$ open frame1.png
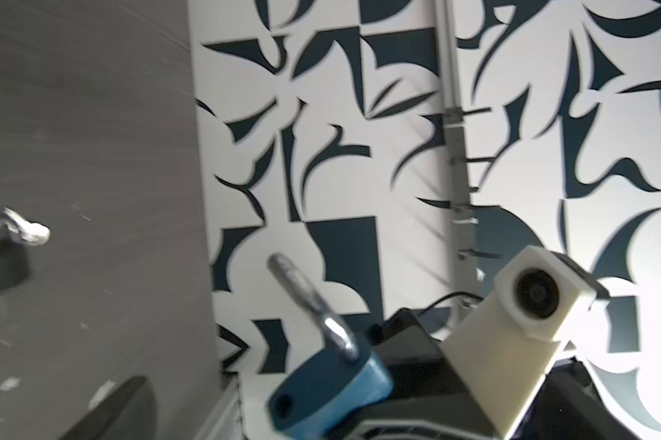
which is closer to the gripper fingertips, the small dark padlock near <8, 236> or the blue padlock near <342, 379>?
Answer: the blue padlock
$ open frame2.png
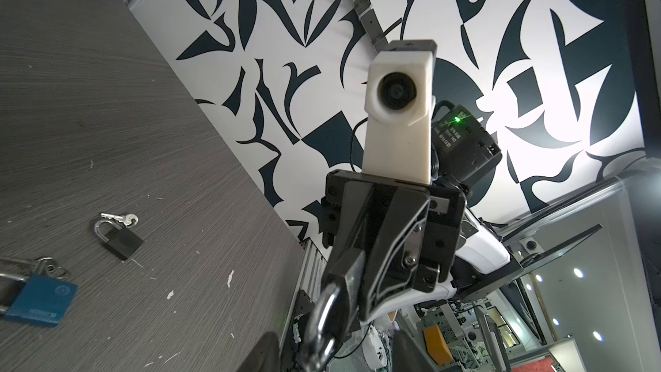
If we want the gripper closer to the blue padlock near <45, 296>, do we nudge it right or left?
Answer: left
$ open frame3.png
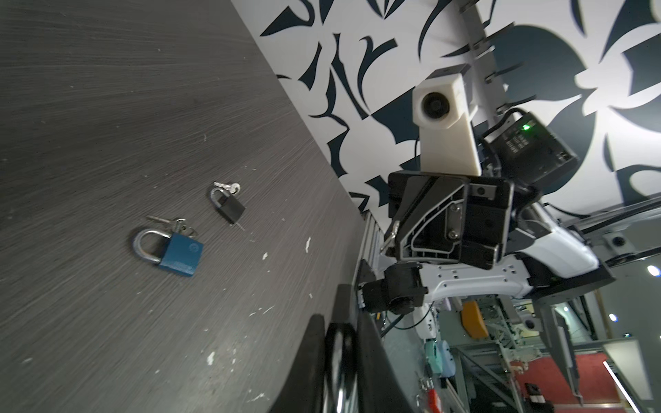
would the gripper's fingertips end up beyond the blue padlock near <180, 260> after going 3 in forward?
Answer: no
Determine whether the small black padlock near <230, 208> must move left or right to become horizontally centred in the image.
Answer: right
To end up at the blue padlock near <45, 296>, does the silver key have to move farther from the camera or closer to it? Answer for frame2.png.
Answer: closer
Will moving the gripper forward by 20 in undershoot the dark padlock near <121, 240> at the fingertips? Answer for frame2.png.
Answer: no
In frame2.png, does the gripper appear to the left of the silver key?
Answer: no
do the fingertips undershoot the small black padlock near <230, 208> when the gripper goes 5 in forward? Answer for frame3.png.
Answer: yes
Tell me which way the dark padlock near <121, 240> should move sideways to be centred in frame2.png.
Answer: right
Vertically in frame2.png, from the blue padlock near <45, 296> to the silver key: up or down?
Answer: up
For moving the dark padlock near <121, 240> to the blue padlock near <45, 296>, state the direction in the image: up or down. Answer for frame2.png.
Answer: down
